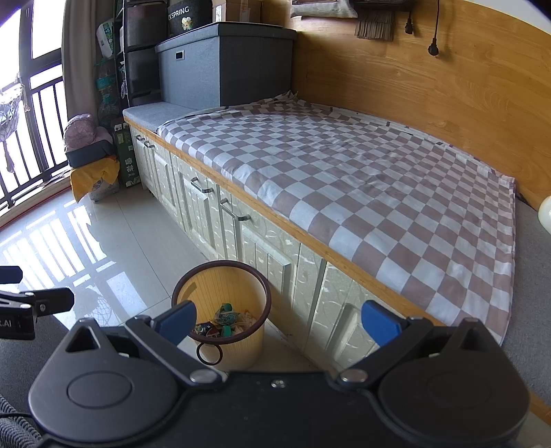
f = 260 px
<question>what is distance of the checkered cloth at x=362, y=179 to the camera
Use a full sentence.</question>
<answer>The photo places the checkered cloth at x=362, y=179 at a depth of 18.6 in.</answer>
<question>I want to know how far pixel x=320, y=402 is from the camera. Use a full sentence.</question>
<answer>The distance from the camera to pixel x=320, y=402 is 1.9 in.</answer>
